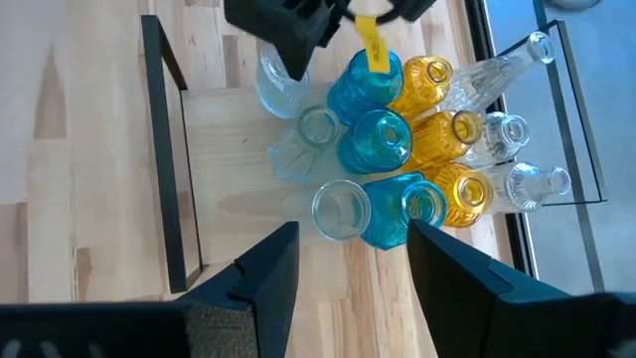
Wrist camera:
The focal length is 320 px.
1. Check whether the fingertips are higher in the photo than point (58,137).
No.
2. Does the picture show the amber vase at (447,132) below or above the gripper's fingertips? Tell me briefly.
The amber vase at (447,132) appears above the gripper's fingertips in the picture.
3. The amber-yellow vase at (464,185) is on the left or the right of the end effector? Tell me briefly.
Easy: right.
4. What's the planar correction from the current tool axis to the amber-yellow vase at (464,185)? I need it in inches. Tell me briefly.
Go 5.2 inches right and 2.6 inches down.
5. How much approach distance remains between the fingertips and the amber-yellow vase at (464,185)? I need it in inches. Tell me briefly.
8.3 inches forward.
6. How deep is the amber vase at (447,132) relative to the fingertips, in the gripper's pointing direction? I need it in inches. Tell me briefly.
9.1 inches ahead.
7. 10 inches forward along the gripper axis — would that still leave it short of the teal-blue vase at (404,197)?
no
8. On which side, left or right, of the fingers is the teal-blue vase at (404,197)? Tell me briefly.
Right, I think.
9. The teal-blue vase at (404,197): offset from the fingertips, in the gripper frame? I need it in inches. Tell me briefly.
Go 2.3 inches right, 2.3 inches down and 6.3 inches forward.
